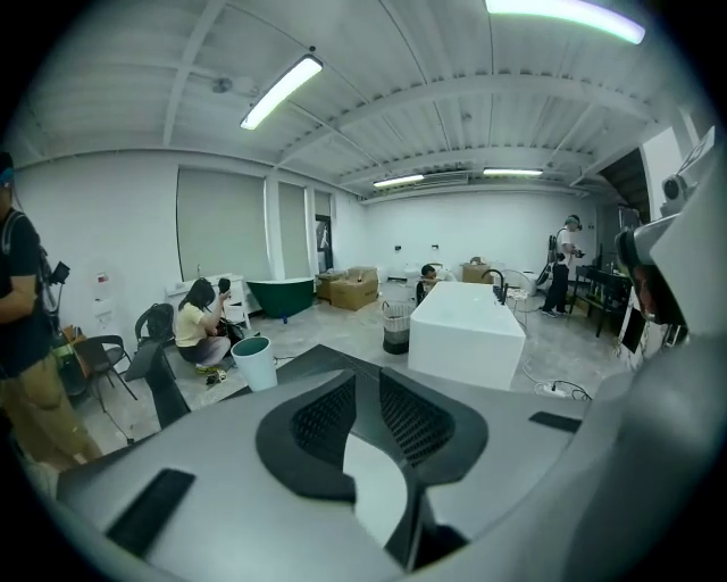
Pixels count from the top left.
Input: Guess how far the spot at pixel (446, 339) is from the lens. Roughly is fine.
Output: About 1.1 metres
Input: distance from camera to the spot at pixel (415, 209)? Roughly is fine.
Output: About 4.7 metres
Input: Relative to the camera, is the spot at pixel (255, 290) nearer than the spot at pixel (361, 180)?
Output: Yes
